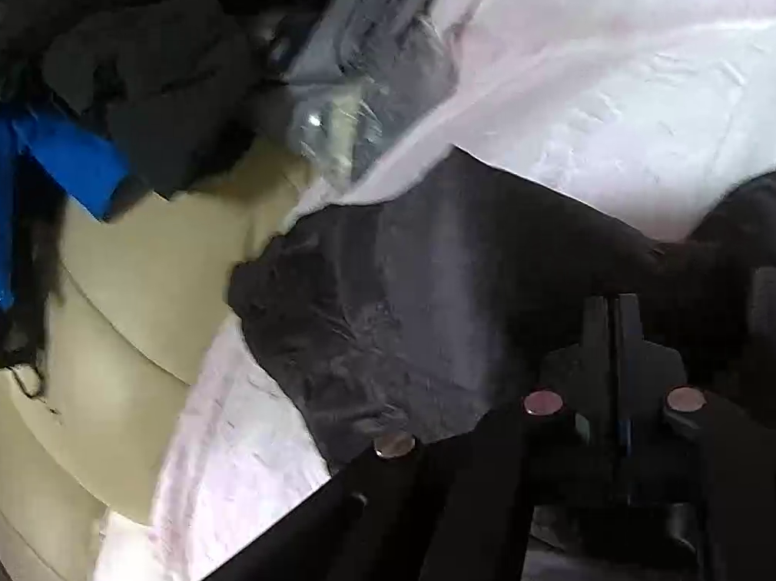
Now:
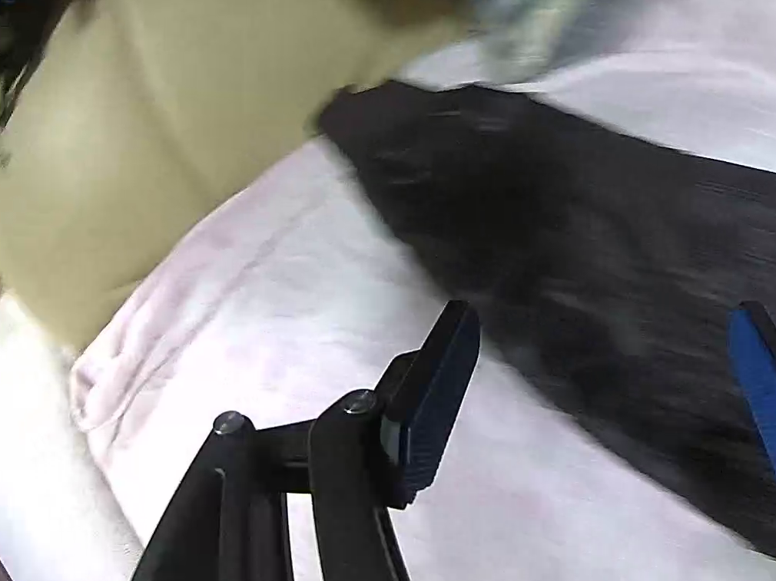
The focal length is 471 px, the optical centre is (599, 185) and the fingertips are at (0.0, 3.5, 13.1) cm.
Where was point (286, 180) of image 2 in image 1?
[221, 353]
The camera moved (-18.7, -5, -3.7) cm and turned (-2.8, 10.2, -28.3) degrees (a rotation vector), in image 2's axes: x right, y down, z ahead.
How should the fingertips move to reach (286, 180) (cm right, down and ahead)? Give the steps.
In image 1: (221, 353)
Lens distortion: too large to triangulate
Depth: about 26.8 cm
Right of the camera: about -21.1 cm
Down from the camera: about -0.3 cm
From the fingertips = (right, down, depth) - fingertips = (-21.1, -0.3, 26.8) - (0.0, 3.5, 13.1) = (-21.1, -3.8, 13.7) cm
If I closed now, would that point be between the fingertips? no
